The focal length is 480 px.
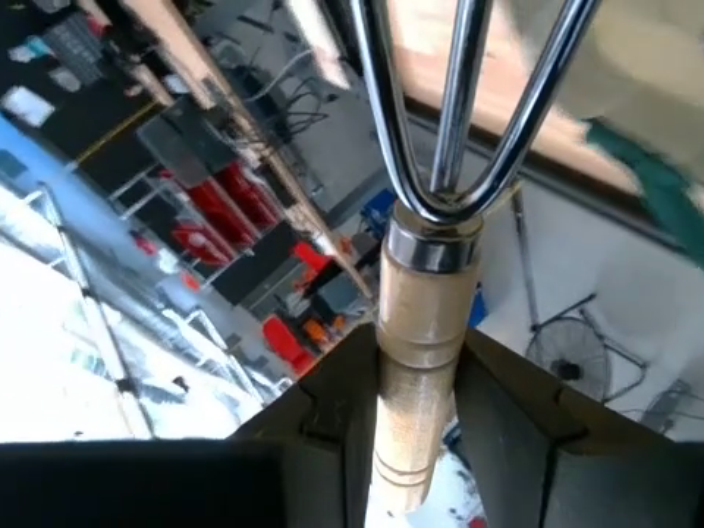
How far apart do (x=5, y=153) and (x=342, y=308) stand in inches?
134.86

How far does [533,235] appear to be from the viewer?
2.35 m

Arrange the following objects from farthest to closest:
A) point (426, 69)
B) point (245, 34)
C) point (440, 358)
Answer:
point (245, 34) > point (426, 69) > point (440, 358)

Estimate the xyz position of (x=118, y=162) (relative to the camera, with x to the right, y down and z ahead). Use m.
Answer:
(-2.120, -0.925, 4.396)

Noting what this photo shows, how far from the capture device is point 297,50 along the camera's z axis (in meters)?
2.77

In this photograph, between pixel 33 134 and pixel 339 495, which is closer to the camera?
pixel 339 495

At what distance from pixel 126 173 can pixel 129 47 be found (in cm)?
249.5

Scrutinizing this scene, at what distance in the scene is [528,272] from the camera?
2.69 meters

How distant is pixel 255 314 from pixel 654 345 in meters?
4.50

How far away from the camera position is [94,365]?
3875 mm

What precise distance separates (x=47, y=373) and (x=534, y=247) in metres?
3.48

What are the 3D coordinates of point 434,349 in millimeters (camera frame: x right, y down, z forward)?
(16, 16, 89)

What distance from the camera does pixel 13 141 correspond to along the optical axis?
13.361 ft

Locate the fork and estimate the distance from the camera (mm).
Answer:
(424, 308), 84 mm

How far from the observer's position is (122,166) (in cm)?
442.3

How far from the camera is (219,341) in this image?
561.4 centimetres

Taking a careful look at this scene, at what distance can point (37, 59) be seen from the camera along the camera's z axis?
3.70 meters

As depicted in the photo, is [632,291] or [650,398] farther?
[650,398]
